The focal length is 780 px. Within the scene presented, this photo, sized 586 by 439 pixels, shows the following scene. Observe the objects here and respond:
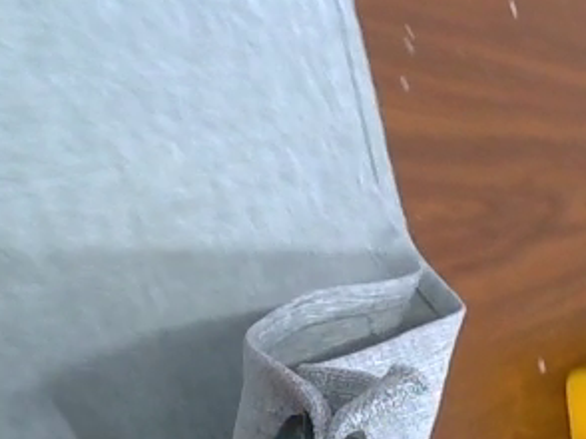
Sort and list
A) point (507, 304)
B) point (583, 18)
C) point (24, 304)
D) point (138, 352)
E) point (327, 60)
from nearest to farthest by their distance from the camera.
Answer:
point (24, 304) → point (138, 352) → point (327, 60) → point (507, 304) → point (583, 18)

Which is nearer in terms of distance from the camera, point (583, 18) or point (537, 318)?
point (537, 318)

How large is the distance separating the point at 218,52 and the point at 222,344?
10.7cm

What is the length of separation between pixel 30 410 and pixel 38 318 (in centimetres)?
2.7

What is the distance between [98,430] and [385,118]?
185 millimetres

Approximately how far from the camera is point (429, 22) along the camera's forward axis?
38.1 cm

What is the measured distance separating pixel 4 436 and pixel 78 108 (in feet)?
0.338

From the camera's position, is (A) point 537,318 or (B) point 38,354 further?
(A) point 537,318

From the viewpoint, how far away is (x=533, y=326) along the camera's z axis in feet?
1.314

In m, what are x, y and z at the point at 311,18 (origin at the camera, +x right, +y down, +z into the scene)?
(0.008, -0.081, 0.330)

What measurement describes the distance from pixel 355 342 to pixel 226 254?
0.189 feet

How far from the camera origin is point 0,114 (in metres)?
0.241

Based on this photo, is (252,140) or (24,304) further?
(252,140)

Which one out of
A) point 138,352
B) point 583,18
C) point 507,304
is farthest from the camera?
point 583,18

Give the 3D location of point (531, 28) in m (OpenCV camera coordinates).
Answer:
(0.133, -0.106, 0.437)

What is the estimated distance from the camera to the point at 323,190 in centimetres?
31.9

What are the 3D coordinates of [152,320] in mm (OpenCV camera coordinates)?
(-46, 34, 262)

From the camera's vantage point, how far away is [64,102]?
25.6 cm

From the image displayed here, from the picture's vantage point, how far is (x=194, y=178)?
28.2 centimetres

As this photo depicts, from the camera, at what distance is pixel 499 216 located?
39.4 cm

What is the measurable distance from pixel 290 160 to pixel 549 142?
0.630 feet

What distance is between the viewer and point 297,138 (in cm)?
31.5

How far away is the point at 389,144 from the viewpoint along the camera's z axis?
35.0 centimetres
